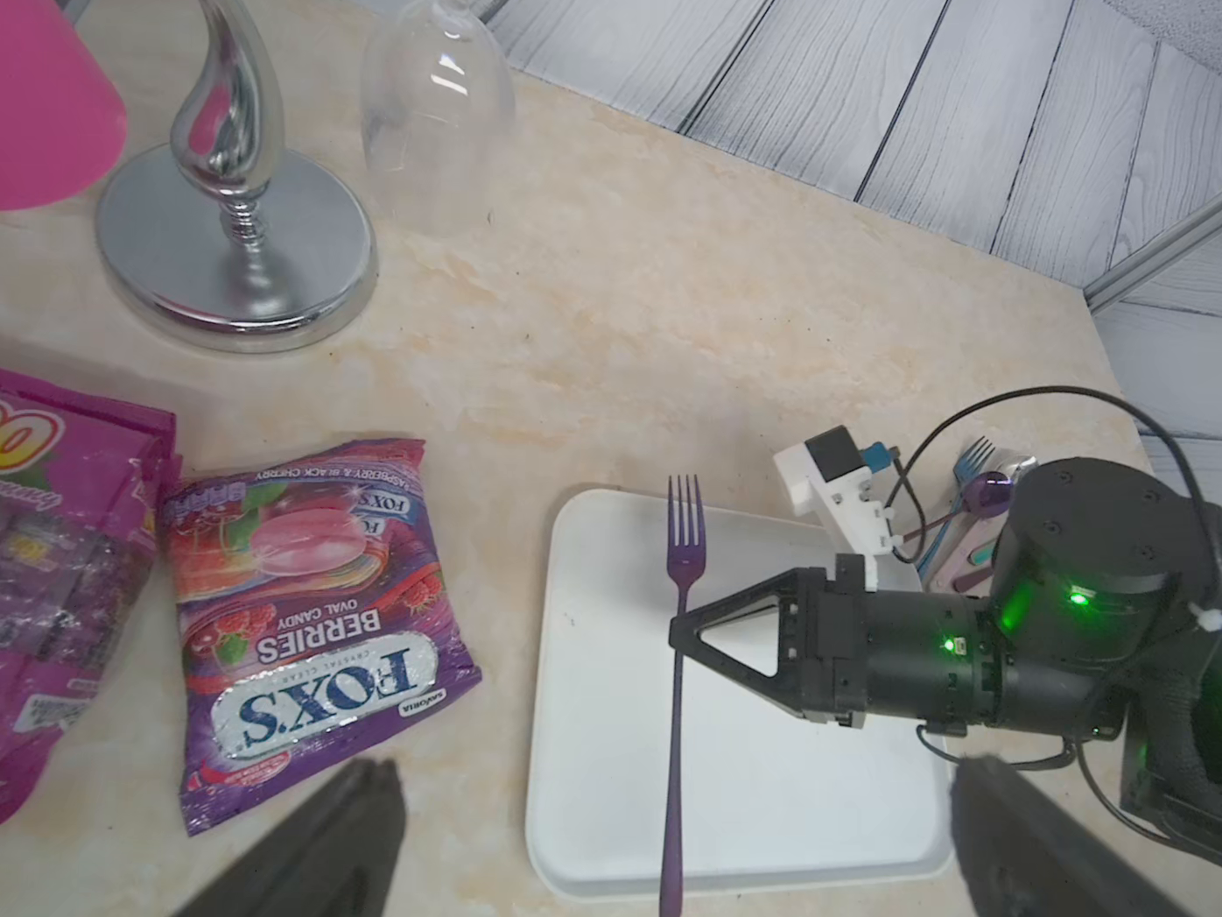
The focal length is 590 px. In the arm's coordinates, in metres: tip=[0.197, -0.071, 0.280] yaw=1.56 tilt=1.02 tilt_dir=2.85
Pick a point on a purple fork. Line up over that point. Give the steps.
Purple fork: at (686, 527)
Where the gripper would land: (450, 772)
Offset right in the picture ~ 0.125 m
Offset up in the picture ~ 0.131 m
Picture right, in the arm's axes = (cos(yaw), sin(yaw)) = (cos(1.56), sin(1.56)) = (0.011, 1.000)
Picture up, in the arm's axes = (-sin(yaw), cos(yaw)) = (-1.000, 0.011)
Move = offset right * picture right + offset up * picture up = 0.125 * (0.011, 1.000) + 0.131 * (-1.000, 0.011) = (-0.130, 0.126) m
New position = tip + move = (0.197, -0.071) + (-0.130, 0.126) = (0.067, 0.055) m
Length of the move = sqrt((-0.130)**2 + 0.126**2) = 0.181 m
Lined up to begin with (within 0.02 m)? 0.181 >= 0.02, so no
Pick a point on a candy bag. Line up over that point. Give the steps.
Candy bag: at (325, 652)
Where the gripper would land: (450, 772)
Offset right in the picture ~ -0.070 m
Offset up in the picture ~ 0.048 m
Picture right, in the arm's axes = (cos(yaw), sin(yaw)) = (cos(1.56), sin(1.56)) = (0.011, 1.000)
Picture up, in the arm's axes = (-sin(yaw), cos(yaw)) = (-1.000, 0.011)
Move = offset right * picture right + offset up * picture up = -0.070 * (0.011, 1.000) + 0.048 * (-1.000, 0.011) = (-0.049, -0.069) m
New position = tip + move = (0.197, -0.071) + (-0.049, -0.069) = (0.148, -0.140) m
Length of the move = sqrt((-0.049)**2 + (-0.069)**2) = 0.085 m
Lined up to begin with (within 0.02 m)? 0.085 >= 0.02, so no
